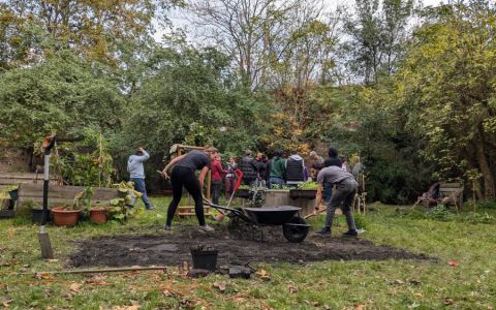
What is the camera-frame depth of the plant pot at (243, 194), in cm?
1013.3
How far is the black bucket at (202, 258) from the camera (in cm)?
484.4
